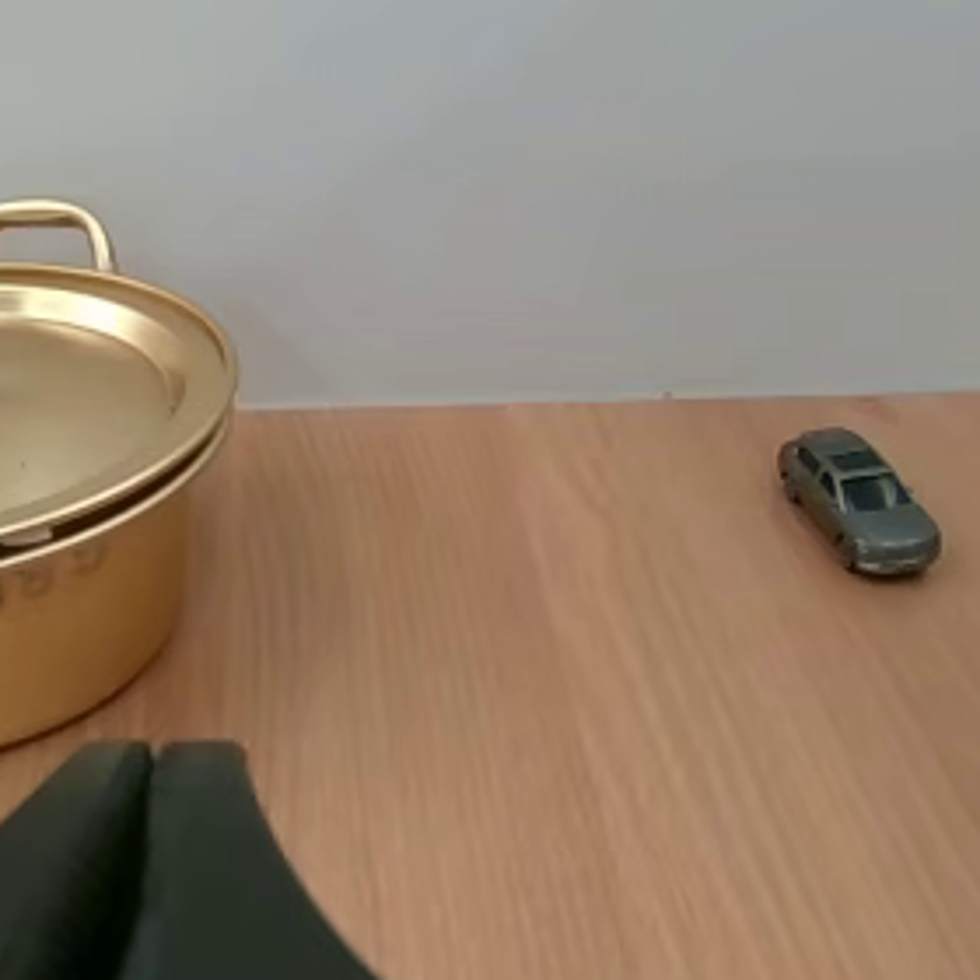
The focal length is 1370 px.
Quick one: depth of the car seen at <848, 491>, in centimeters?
40.9
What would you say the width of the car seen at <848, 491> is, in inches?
1.1
